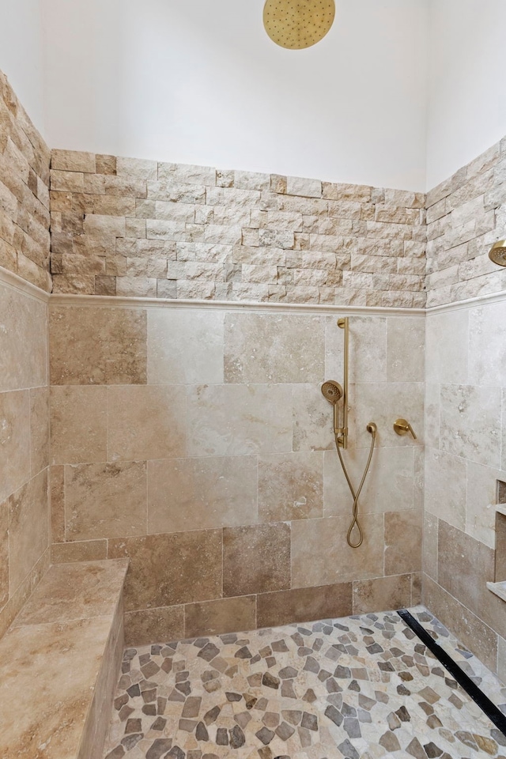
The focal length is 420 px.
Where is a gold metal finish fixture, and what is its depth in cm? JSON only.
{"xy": [342, 432], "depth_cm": 217.1}
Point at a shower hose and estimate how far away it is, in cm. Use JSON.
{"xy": [360, 487], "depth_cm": 223.2}
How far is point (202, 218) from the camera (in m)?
2.056
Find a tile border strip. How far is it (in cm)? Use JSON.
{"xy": [231, 305], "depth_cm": 208.7}
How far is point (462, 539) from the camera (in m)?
2.068
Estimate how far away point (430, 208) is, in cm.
228.8
